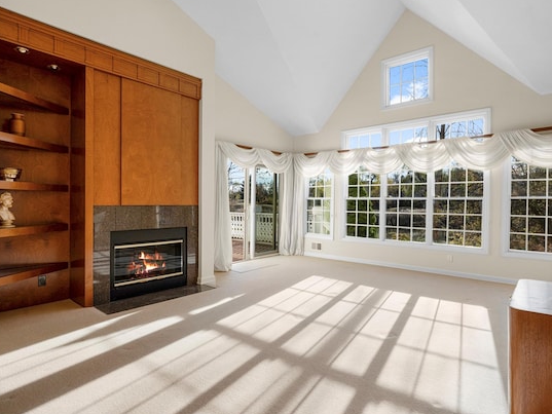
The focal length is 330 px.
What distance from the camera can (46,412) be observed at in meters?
1.97

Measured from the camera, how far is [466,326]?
10.2 ft

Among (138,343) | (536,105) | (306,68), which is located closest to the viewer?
(138,343)

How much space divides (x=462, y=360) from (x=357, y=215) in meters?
4.19

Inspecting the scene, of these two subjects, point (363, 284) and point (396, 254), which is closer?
point (363, 284)

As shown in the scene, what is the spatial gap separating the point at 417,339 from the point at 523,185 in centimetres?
335

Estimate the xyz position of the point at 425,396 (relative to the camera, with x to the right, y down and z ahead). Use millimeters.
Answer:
(924, 1169, 2020)

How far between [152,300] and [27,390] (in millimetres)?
1832

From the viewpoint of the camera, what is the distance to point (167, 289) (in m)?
4.48

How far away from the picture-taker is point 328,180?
6992 mm

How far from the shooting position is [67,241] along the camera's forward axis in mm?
4074

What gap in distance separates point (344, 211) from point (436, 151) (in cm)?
211

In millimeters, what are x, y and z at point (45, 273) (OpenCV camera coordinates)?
(-2518, 732, 3846)

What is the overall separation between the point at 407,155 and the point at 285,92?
2.45 metres

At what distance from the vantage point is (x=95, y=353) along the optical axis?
2681mm

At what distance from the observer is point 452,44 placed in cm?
517

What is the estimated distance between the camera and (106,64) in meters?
3.82

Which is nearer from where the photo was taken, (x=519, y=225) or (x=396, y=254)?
(x=519, y=225)

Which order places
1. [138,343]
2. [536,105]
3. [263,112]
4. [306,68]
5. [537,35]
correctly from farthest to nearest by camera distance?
[263,112]
[306,68]
[536,105]
[537,35]
[138,343]

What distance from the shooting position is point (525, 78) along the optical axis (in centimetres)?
435

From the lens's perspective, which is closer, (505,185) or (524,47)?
(524,47)

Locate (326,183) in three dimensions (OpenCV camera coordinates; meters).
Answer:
(1.08, -0.51, 7.03)

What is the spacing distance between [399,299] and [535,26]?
3441mm
